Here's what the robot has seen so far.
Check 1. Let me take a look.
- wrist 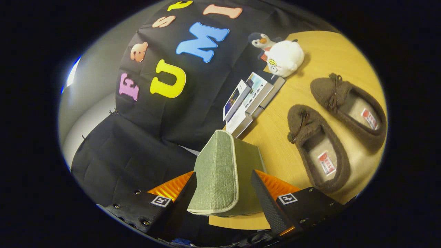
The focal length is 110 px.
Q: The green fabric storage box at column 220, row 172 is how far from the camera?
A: ~0.212 m
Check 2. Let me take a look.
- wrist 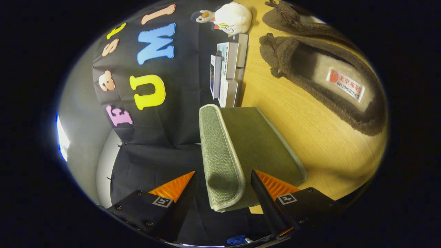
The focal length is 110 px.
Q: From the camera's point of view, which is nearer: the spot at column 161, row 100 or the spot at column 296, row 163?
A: The spot at column 296, row 163
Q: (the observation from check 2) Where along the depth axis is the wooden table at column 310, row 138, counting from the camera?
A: ~0.167 m
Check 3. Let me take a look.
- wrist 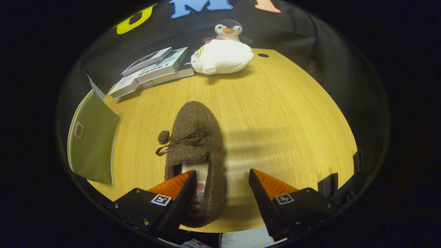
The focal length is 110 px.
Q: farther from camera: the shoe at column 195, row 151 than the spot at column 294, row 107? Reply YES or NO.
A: NO
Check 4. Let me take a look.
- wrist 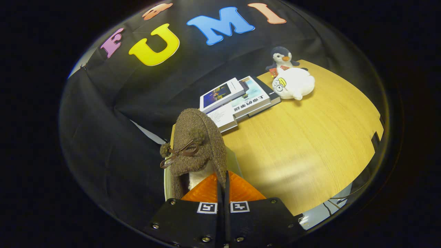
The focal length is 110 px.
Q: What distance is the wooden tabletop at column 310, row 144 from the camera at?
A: ~0.291 m
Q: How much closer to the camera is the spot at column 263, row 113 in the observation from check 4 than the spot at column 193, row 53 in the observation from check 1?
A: 0.161 m
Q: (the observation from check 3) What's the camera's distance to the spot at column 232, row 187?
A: ~0.175 m
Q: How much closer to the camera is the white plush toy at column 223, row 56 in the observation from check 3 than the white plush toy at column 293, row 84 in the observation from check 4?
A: 0.101 m
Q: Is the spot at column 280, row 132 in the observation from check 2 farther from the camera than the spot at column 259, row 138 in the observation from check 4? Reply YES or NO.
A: NO
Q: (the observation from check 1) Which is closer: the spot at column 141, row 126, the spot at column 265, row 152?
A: The spot at column 265, row 152
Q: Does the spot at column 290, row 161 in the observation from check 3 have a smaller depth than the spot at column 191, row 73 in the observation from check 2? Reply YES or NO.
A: YES
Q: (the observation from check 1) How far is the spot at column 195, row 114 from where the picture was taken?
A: ~0.947 m
